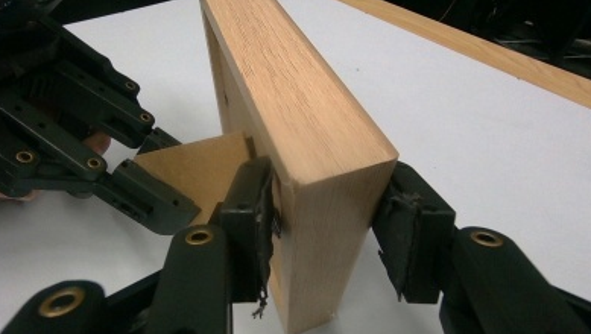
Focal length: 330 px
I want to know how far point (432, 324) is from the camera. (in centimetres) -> roughly 16.3 cm
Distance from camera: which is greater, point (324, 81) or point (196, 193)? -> point (196, 193)
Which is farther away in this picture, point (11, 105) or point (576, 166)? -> point (576, 166)
